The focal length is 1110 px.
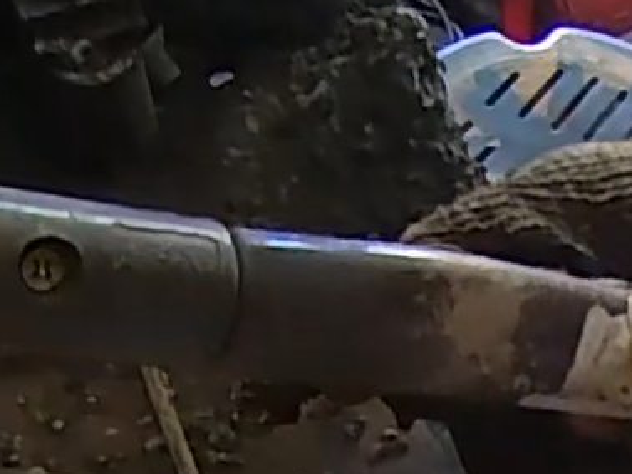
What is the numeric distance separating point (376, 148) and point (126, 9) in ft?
0.288

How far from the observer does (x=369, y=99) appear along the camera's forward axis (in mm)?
359

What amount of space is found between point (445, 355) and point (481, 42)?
0.853 m

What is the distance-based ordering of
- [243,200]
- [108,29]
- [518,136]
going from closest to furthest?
[108,29] < [243,200] < [518,136]

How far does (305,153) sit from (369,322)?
194 mm

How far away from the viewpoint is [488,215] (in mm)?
262

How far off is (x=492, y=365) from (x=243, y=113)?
0.705 ft

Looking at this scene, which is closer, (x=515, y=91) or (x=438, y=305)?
(x=438, y=305)

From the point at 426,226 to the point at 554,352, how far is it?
83 millimetres

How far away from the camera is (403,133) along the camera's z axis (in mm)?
356

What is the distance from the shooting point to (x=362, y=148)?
0.362 m

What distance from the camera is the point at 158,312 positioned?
18.1 centimetres

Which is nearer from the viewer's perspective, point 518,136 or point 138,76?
point 138,76

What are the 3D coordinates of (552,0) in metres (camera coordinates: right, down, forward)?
(0.288, -0.288, 1.349)

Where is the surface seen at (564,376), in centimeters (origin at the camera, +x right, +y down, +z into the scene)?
(4.3, 2.4, 18.9)

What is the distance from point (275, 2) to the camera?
38.5cm

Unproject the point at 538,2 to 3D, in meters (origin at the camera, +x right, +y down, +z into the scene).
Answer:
(0.269, -0.283, 1.336)

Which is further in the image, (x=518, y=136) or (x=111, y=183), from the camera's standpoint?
(x=518, y=136)

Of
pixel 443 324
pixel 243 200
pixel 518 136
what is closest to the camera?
pixel 443 324

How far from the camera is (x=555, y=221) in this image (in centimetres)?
25.8

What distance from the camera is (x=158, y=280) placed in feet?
0.590

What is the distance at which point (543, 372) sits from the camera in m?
0.188

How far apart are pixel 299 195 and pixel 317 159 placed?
0.045 feet
